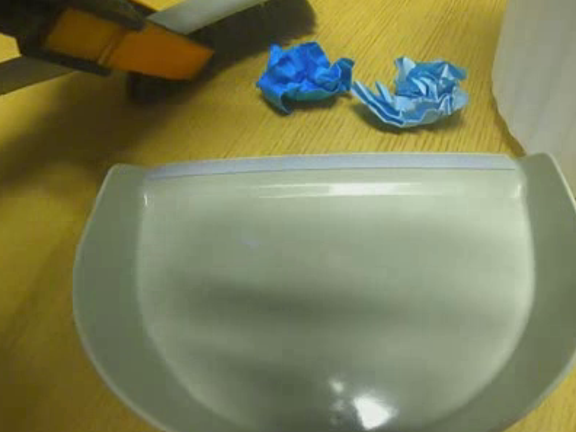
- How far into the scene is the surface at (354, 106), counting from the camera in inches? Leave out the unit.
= 10.5
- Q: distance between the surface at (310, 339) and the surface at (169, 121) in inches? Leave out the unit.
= 7.1
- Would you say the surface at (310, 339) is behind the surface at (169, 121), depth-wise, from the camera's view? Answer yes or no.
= No.
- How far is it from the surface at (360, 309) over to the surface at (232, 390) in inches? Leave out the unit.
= 2.3
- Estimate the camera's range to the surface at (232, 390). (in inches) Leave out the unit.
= 6.2
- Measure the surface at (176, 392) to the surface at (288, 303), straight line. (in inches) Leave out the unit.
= 2.2
